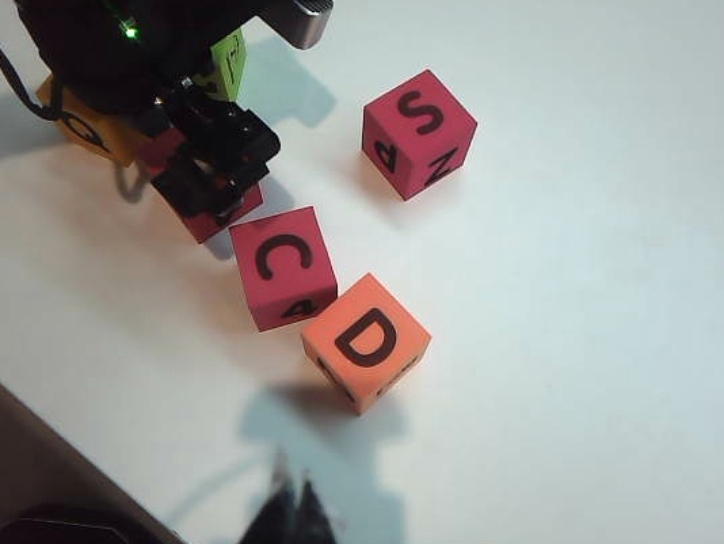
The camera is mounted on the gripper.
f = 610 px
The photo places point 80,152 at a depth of 42 cm.
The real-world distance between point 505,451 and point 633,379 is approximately 9 cm.
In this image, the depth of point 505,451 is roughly 36 cm.
